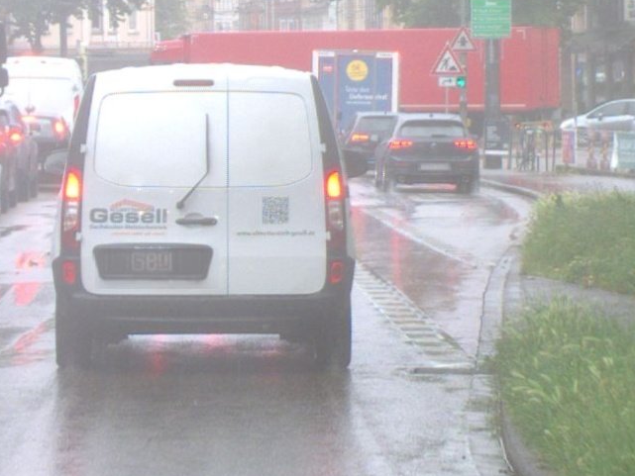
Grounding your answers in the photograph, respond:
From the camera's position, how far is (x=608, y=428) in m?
14.0

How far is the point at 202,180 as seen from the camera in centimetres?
1915

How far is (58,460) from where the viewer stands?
22.1 meters

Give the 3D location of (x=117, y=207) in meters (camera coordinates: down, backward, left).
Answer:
(-0.17, -19.23, 1.13)

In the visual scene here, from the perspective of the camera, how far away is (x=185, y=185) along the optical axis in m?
19.2

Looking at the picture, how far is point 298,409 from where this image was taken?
19.2 m

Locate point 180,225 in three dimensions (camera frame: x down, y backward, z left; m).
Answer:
(-0.07, -19.22, 0.78)

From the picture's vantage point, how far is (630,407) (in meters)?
14.2

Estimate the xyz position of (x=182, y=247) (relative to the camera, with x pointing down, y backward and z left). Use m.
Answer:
(0.06, -19.20, 0.76)

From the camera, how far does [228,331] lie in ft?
63.6

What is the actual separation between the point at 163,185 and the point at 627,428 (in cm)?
632

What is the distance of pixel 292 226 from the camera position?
19.2 meters

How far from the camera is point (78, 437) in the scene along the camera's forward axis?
22.2 metres
